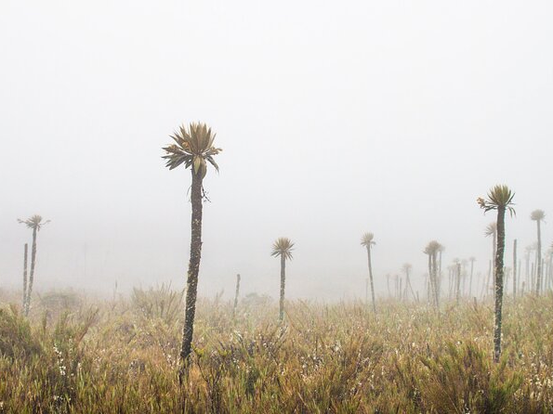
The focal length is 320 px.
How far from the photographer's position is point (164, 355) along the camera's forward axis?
33.2 feet

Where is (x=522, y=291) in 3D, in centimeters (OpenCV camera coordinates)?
(2450, 839, 3200)

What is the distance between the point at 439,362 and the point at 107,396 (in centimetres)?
668

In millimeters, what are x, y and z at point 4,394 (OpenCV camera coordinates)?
(-4463, 3071, 5267)

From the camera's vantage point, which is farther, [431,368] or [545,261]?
[545,261]

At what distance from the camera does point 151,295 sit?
74.4 ft

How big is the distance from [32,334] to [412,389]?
1126cm

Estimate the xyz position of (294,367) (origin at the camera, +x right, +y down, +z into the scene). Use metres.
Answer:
(0.41, 3.76, 7.53)

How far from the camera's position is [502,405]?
5.52m

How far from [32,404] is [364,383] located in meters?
6.23

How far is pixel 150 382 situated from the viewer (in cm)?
588

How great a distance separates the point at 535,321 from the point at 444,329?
371 centimetres

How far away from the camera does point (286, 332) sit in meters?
13.1

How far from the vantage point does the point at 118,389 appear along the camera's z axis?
552cm

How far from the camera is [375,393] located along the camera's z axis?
7069mm

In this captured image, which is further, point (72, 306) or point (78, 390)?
point (72, 306)

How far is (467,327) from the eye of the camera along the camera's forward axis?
15180 mm

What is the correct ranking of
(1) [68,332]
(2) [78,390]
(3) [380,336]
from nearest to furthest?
(2) [78,390] → (1) [68,332] → (3) [380,336]

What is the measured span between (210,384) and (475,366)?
527cm

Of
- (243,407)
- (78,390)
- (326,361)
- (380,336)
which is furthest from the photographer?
(380,336)

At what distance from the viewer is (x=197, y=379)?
22.1 feet

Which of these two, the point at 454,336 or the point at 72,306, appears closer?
the point at 454,336

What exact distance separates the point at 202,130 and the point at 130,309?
68.7 ft
